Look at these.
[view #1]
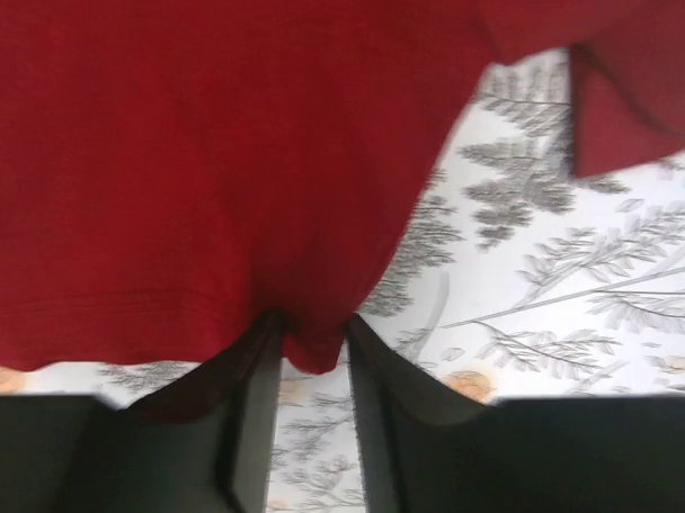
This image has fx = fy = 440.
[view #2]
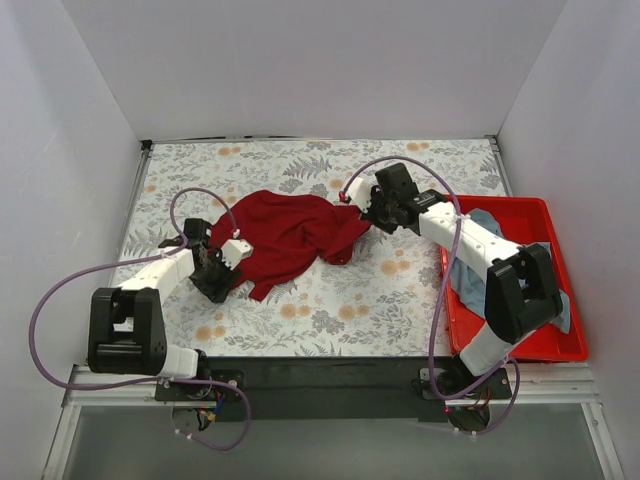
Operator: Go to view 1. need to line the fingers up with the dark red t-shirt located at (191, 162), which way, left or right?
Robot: My answer: left.
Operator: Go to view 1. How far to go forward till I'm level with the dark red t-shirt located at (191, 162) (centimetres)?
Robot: Approx. 1.5 cm.
